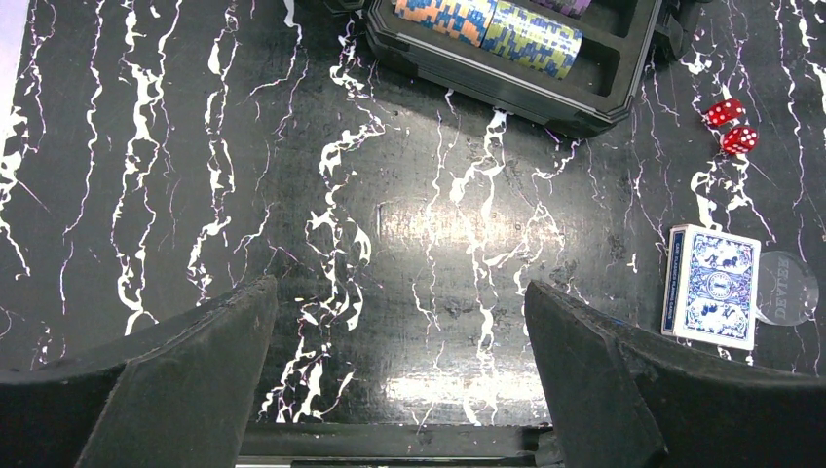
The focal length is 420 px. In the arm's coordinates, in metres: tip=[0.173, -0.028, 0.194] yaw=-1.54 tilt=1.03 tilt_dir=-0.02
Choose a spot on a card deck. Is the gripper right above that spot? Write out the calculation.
Card deck: pixel (709, 307)
Where the gripper would land: (379, 296)
Gap right in the picture ≈ 0.262 m
Gap up in the picture ≈ -0.008 m
Picture right, in the arm's axes = (cos(yaw), sin(yaw)) = (cos(-1.54), sin(-1.54)) = (0.031, -1.000)
Picture up, in the arm's axes = (-sin(yaw), cos(yaw)) = (1.000, 0.031)
Move = gap right · picture right + gap up · picture up = 0.262 · (0.031, -1.000) + (-0.008) · (1.000, 0.031) = (0.000, -0.262) m
Target = tip + move = (0.173, -0.028) + (0.000, -0.262) = (0.173, -0.290) m
Length of the move = √(0.000² + (-0.262)²) = 0.262 m
Lined up (within 0.02 m)? 0.262 ≥ 0.02, so no
